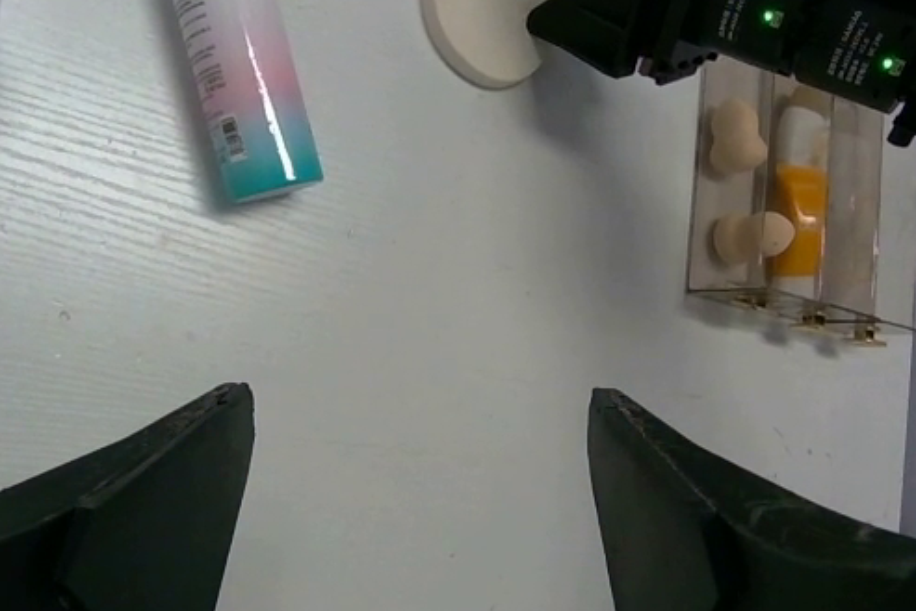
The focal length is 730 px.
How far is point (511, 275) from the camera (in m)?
0.446
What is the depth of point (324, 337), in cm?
37.6
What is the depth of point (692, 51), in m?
0.391
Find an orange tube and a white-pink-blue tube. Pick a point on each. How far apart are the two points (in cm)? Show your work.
Orange tube: at (801, 203), depth ≈ 57.7 cm
White-pink-blue tube: at (235, 43), depth ≈ 31.0 cm
Gap across the image ≈ 37.5 cm
Depth gap = 57.7 - 31.0 = 26.7 cm
Distance = sqrt(gap across the image^2 + depth gap^2) = sqrt(37.5^2 + 26.7^2) = 46.0 cm
